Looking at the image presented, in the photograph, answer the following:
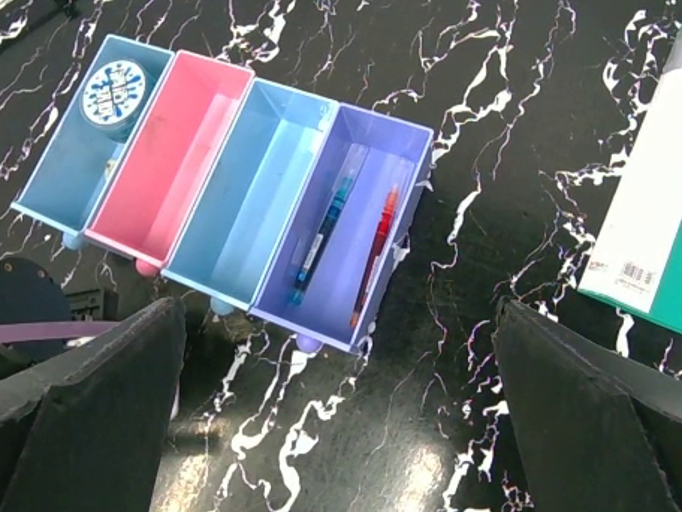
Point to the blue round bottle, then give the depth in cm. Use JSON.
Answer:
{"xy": [117, 96], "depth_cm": 47.0}

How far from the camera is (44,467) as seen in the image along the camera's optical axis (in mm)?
82

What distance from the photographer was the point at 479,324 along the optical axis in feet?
1.472

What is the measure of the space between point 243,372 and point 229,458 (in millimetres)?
67

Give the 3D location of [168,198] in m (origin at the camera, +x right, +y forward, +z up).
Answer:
(-0.154, 0.521, 0.051)

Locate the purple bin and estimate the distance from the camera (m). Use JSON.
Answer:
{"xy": [359, 163], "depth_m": 0.490}

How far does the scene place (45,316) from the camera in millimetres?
302

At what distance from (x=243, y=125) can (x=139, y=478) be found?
371mm

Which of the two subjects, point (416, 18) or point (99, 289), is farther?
point (416, 18)

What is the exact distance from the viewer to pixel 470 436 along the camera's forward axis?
0.432 metres

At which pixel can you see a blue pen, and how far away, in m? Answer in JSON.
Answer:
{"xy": [322, 231], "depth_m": 0.477}

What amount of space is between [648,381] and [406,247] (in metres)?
0.381

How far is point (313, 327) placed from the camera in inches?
18.39

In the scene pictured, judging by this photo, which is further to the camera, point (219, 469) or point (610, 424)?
point (219, 469)

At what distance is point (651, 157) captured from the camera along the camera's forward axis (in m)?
0.444

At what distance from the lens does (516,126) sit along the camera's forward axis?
0.477 m

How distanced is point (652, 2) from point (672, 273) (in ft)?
0.760

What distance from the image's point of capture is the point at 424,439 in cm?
43.8

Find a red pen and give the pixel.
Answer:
[374, 246]

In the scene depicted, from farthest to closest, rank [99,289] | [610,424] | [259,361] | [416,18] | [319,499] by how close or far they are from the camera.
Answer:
1. [416,18]
2. [259,361]
3. [319,499]
4. [99,289]
5. [610,424]

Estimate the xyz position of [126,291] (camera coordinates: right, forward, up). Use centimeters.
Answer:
(-18.8, 51.3, -3.1)
